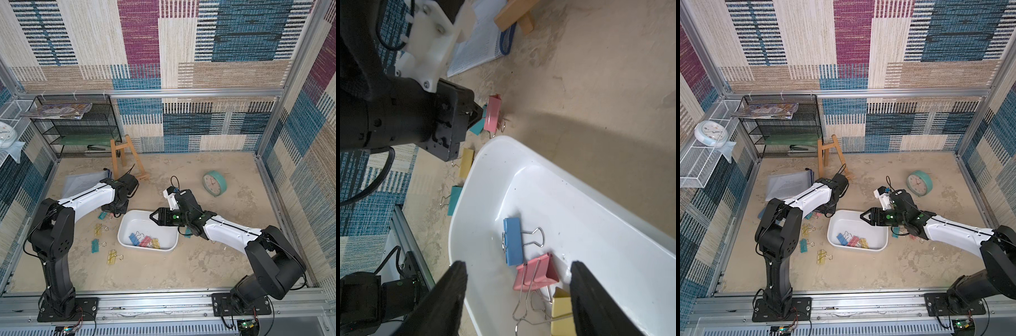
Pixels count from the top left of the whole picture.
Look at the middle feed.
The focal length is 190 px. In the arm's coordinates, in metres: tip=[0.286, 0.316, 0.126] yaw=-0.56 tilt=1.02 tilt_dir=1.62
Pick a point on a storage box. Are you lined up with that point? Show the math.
Storage box: at (630, 262)
Where the gripper would land if lowered vertically: (601, 254)
Gap right in the image ≈ 0.023 m
Gap up in the image ≈ -0.003 m
Image right, in the arm's axes = (cos(yaw), sin(yaw)) = (cos(-0.56), sin(-0.56)) = (0.847, -0.531)
Image up, in the arm's axes = (-sin(yaw), cos(yaw)) = (0.531, 0.847)
Move = gap right × image right + gap up × image up = 0.023 × (0.847, -0.531) + (-0.003) × (0.531, 0.847) = (0.018, -0.015) m
Goal = tip + move = (0.286, 0.316) + (0.018, -0.015) = (0.304, 0.301) m
Length of the move = √(0.018² + (-0.015)²) = 0.023 m
Lined up (within 0.02 m)? 0.023 ≥ 0.02, so no
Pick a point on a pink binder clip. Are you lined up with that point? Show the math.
Pink binder clip: at (493, 113)
Where the gripper would land if lowered vertically: (601, 254)
Gap right in the image ≈ -0.132 m
Gap up in the image ≈ 0.182 m
Image right, in the arm's axes = (cos(yaw), sin(yaw)) = (cos(-0.56), sin(-0.56)) = (0.847, -0.531)
Image up, in the arm's axes = (-sin(yaw), cos(yaw)) = (0.531, 0.847)
Move = gap right × image right + gap up × image up = -0.132 × (0.847, -0.531) + 0.182 × (0.531, 0.847) = (-0.015, 0.224) m
Goal = tip + move = (0.286, 0.316) + (-0.015, 0.224) = (0.271, 0.540) m
Length of the move = √((-0.015)² + 0.224²) = 0.225 m
Lined up (within 0.02 m)? 0.225 ≥ 0.02, so no
